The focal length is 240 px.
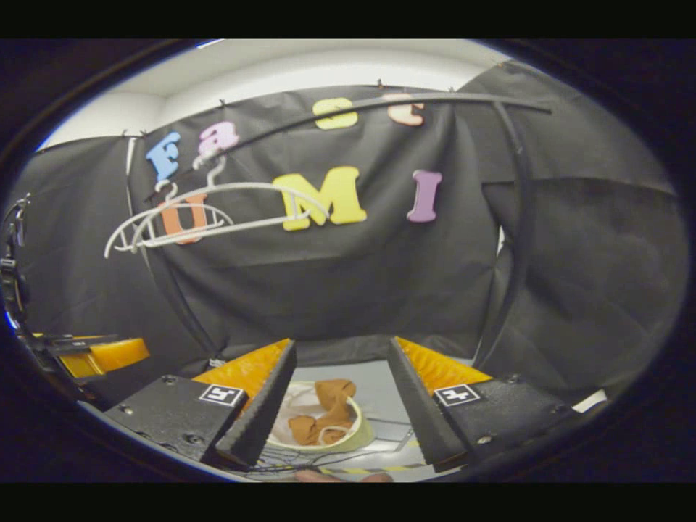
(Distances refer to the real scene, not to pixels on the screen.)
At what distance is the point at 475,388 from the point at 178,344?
1353 millimetres

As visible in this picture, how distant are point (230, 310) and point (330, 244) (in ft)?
2.218

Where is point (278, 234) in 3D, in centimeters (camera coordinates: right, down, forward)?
(-31.8, -14.5, 107.4)

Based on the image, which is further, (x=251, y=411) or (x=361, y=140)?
(x=361, y=140)

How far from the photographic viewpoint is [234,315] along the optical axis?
3.815 feet

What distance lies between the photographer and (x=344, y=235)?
105.2 cm

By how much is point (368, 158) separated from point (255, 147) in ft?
1.775

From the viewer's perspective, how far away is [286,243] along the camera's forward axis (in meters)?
1.085

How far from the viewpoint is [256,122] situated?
946 millimetres

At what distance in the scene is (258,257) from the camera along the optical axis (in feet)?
3.564

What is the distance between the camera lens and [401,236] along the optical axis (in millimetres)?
1035

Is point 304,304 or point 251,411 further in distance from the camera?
point 304,304

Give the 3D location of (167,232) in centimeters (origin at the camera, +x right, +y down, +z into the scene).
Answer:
(-85.6, -18.3, 89.6)

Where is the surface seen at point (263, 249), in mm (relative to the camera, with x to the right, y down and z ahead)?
(-397, -72, 1084)

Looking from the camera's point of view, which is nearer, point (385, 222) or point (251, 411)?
point (251, 411)

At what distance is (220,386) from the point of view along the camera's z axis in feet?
0.246

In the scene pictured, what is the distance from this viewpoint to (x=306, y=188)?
101.3 cm

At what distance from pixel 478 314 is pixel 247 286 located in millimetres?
1180

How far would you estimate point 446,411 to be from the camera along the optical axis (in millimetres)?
65

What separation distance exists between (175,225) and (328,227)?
0.741 meters

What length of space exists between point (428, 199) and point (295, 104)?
80.9 cm
